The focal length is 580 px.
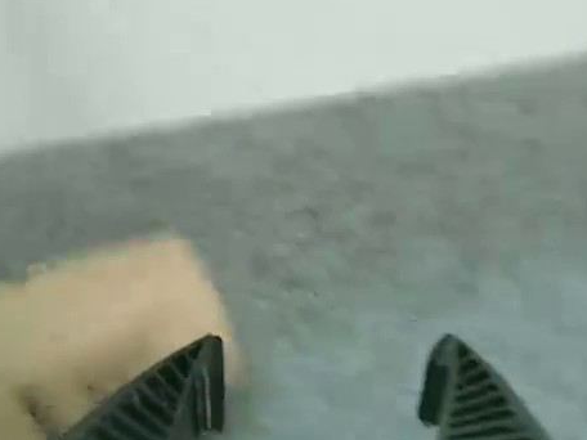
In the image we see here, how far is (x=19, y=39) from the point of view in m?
0.262

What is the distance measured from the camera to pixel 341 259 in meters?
0.246

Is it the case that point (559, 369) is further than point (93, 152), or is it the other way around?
point (93, 152)

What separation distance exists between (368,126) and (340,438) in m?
0.157

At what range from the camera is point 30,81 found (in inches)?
10.96

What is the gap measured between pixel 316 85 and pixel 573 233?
14.2 cm

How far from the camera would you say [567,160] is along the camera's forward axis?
276 mm

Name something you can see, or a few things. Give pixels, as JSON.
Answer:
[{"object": "fallen cup", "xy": [35, 369]}]

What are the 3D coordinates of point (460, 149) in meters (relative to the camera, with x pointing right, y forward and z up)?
(0.079, 0.283, 0.033)

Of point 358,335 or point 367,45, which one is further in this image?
point 367,45

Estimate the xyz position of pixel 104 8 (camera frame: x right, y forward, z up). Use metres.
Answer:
(-0.084, 0.259, 0.094)

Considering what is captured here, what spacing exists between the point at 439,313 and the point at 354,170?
0.271ft

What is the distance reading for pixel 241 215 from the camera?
264mm

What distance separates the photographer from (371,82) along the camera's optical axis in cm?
31.1

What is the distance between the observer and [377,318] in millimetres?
227

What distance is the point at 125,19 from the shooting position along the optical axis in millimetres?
264

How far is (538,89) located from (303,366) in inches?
7.68
